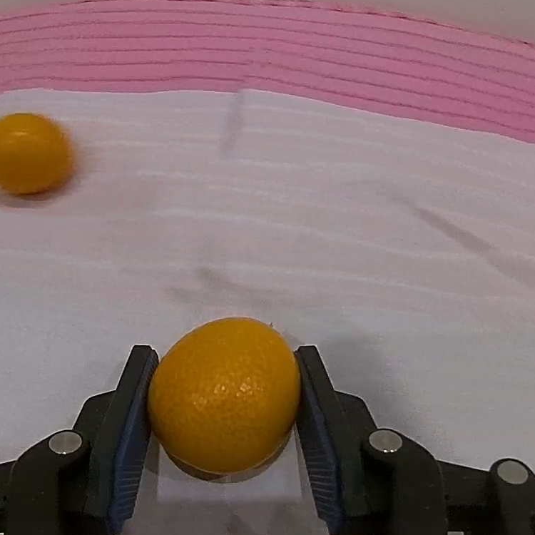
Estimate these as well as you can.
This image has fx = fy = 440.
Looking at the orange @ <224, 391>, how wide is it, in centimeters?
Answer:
3.5 centimeters.
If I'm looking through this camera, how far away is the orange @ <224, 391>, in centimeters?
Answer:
9.5 centimeters.
